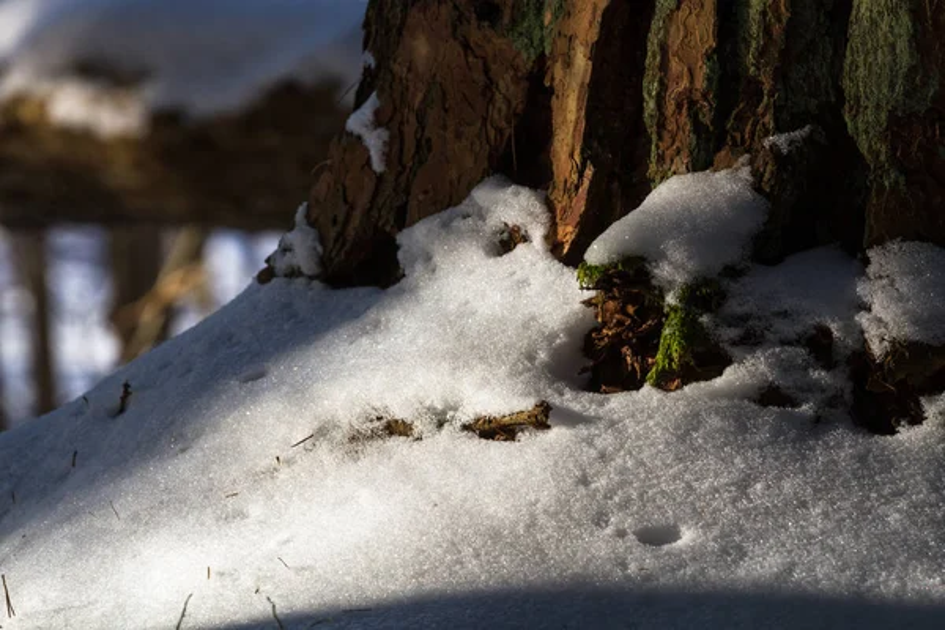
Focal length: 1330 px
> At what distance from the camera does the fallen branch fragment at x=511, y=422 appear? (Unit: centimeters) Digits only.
105.9
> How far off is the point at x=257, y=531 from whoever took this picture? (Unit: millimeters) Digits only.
1043
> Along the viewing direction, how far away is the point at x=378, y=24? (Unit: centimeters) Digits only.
130.1
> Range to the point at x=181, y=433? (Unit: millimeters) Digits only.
1180
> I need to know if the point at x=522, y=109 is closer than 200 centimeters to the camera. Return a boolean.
true
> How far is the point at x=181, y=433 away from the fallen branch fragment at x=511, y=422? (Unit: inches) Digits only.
12.3
